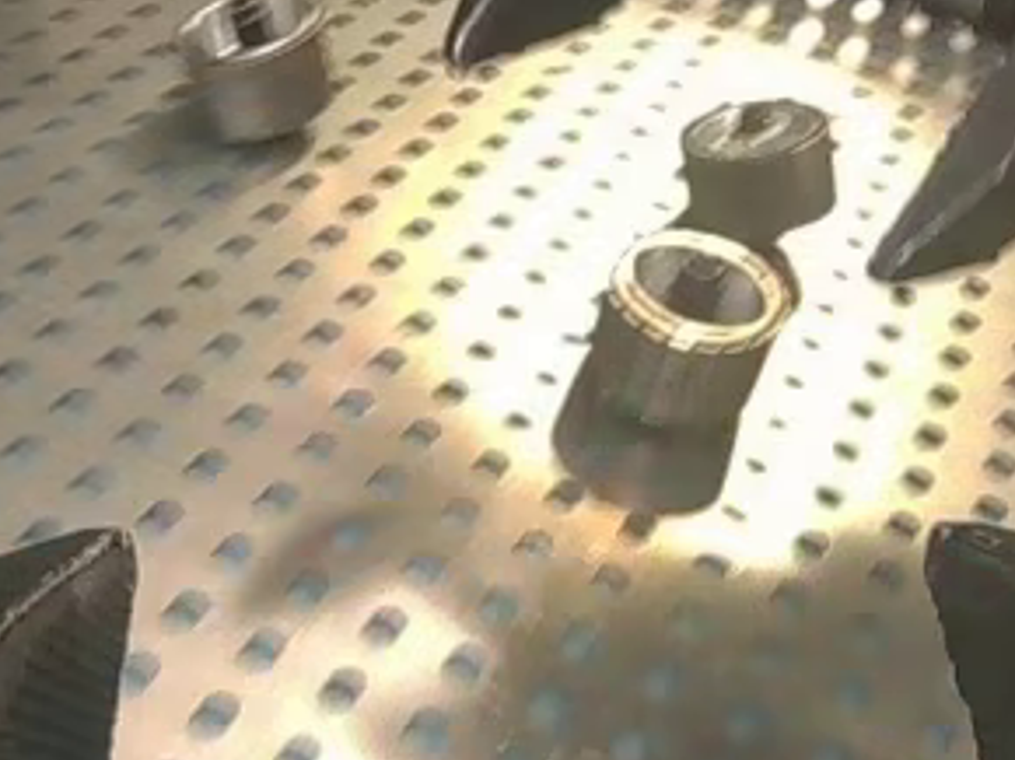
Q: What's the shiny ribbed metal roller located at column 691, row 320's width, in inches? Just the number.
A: 1.3
